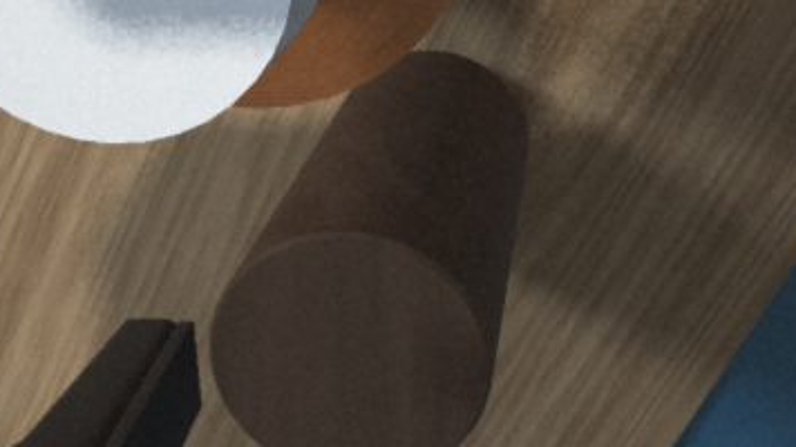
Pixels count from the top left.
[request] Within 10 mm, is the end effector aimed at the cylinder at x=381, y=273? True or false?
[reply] false
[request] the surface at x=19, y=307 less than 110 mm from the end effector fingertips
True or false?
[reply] false
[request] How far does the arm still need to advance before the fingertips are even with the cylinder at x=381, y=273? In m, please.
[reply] Approximately 0.023 m.
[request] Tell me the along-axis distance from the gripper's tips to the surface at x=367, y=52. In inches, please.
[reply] 0.4 in in the pointing direction.
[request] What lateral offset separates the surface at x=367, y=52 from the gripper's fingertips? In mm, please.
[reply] It comes to 19 mm to the left.
